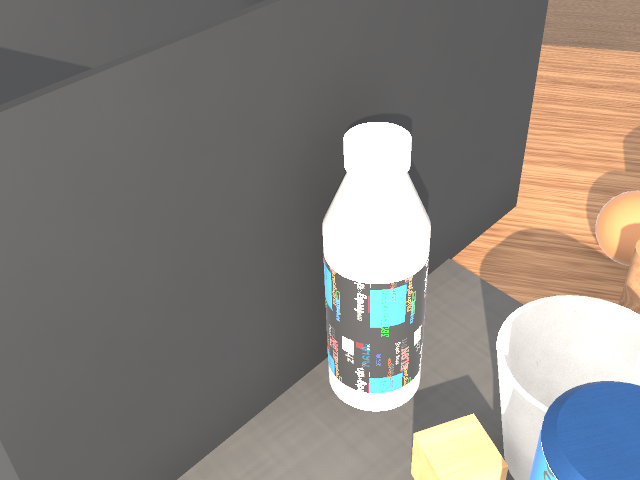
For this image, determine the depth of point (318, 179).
35cm
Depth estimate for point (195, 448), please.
37cm
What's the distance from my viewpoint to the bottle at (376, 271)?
34cm
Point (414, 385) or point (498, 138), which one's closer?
Point (414, 385)
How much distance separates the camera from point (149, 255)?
29cm
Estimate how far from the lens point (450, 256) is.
50cm
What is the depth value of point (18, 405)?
28cm
